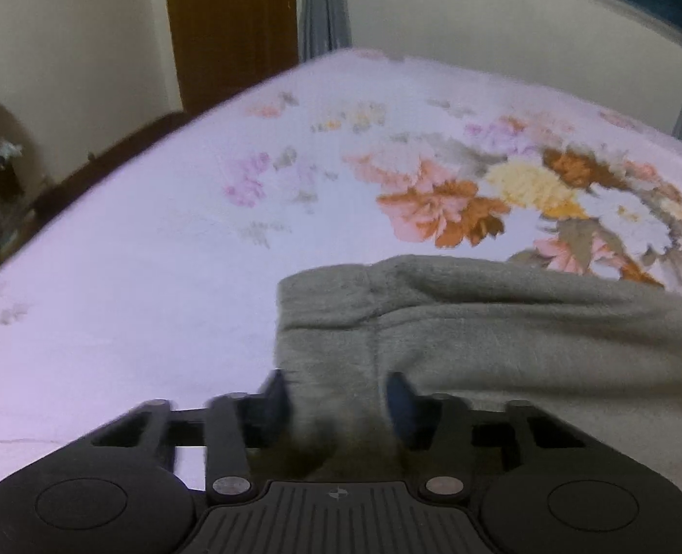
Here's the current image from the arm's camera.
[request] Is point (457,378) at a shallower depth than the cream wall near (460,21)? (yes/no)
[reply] yes
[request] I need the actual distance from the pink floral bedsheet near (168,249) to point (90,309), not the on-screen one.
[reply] 7.5 cm
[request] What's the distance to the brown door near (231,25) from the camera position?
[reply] 151.3 cm
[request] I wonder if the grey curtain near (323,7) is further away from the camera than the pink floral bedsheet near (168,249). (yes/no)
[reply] yes
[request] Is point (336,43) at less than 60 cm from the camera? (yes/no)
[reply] no
